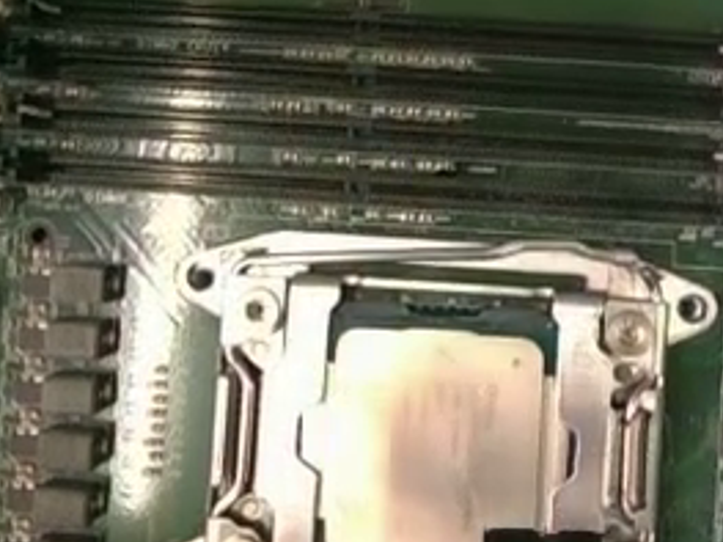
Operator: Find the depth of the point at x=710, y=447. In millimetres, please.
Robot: The camera is 206 millimetres from the point at x=710, y=447.
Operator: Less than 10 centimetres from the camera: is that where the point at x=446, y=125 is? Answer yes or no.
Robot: No
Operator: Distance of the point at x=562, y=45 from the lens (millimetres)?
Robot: Approximately 204 millimetres.
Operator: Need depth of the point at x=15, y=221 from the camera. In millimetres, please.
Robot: About 217 millimetres from the camera.
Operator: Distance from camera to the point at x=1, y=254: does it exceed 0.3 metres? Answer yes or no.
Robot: No
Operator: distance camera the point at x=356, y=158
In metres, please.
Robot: 0.209 metres or so.
